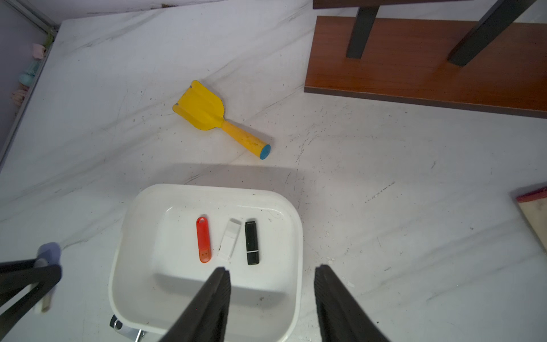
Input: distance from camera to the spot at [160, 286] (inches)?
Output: 11.7
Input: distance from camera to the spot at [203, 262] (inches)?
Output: 11.5
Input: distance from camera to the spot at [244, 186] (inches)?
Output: 12.7
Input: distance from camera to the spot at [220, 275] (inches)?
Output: 3.3
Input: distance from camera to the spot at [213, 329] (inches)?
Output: 2.9
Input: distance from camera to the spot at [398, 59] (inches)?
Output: 12.7
